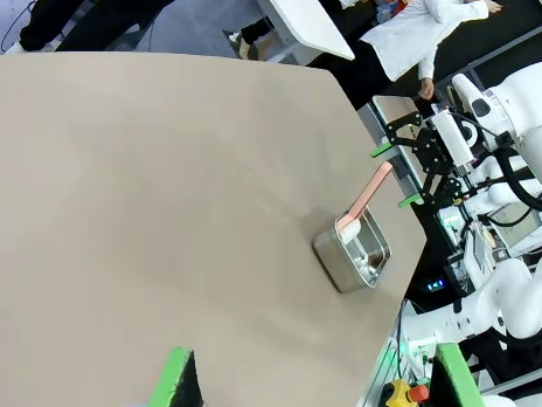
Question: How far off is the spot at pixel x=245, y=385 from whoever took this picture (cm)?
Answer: 43.3cm

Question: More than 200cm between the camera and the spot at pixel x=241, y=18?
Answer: Yes

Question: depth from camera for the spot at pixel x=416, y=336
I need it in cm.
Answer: 109.3cm

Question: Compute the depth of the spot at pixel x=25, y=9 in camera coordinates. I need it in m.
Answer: 1.524m

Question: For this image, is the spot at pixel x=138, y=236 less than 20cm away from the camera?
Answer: No

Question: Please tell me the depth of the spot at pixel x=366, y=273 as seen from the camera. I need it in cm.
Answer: 73.6cm

